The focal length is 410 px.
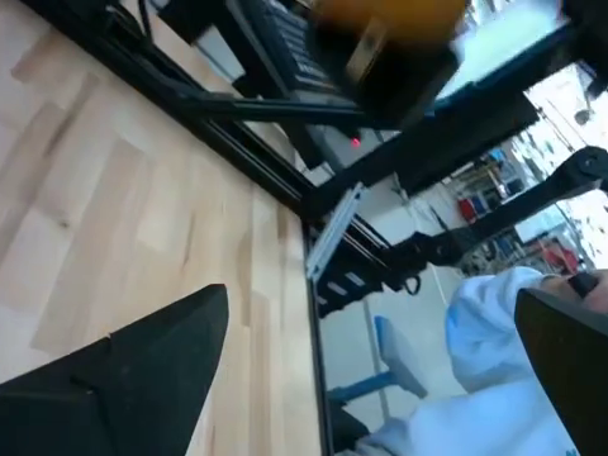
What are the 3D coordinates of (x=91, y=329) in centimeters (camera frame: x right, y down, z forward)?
(-14.2, 6.9, 28.6)

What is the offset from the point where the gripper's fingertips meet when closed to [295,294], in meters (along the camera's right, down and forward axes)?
(-0.028, 0.061, 0.396)

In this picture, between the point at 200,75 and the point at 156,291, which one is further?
the point at 200,75

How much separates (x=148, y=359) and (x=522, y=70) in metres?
0.52

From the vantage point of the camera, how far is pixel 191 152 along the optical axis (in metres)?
0.48

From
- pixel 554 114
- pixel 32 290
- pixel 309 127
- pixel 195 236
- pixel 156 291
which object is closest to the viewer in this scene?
pixel 32 290

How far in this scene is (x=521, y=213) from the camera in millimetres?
615

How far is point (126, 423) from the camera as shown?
6.7 centimetres

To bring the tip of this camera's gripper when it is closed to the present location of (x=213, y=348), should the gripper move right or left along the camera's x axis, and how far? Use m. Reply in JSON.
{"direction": "left", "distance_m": 0.040}

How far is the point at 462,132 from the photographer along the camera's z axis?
50.4 centimetres

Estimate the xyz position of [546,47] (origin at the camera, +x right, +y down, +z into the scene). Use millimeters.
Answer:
(274, -204, 441)

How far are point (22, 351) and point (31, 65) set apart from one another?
9.54 inches

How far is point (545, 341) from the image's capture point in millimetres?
90

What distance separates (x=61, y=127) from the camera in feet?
1.15

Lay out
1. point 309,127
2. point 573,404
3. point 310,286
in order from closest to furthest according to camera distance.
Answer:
point 573,404
point 310,286
point 309,127

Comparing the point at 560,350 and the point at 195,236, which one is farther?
the point at 195,236

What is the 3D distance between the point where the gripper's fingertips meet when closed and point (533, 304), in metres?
0.04

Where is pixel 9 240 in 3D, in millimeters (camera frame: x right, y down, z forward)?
(-187, 8, 275)

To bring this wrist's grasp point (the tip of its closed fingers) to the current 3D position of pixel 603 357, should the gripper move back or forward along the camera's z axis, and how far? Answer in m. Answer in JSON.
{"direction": "back", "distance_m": 0.036}

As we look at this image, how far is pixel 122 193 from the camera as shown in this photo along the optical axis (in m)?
0.37

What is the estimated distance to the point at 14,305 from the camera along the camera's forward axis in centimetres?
25.7

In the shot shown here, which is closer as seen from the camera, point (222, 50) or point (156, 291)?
point (156, 291)

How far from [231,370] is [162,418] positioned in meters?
0.30

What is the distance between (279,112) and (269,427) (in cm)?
33.6

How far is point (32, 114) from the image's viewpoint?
33.5 cm

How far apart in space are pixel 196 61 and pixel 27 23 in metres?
0.23

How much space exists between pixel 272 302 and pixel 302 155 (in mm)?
309
